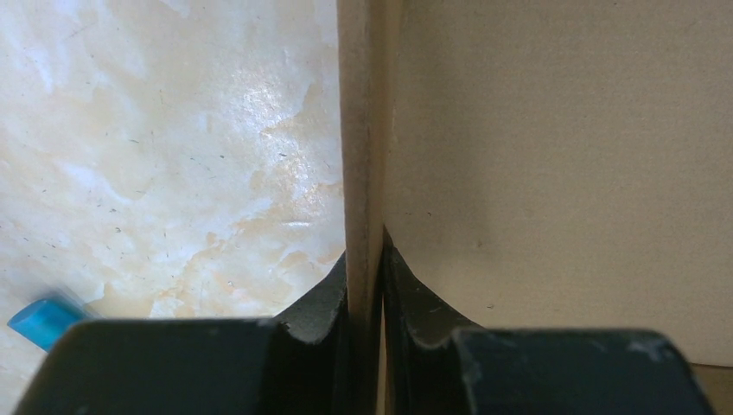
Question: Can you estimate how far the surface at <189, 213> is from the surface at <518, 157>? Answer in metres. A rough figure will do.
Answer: It's about 0.13 metres.

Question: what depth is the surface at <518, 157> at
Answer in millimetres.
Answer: 124 millimetres.

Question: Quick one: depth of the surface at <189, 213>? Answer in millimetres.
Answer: The surface at <189, 213> sits about 152 millimetres away.

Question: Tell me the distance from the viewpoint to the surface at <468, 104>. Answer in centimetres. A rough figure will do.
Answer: About 12 centimetres from the camera.

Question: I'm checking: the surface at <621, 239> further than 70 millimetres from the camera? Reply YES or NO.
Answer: YES

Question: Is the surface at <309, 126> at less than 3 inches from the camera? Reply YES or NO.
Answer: NO

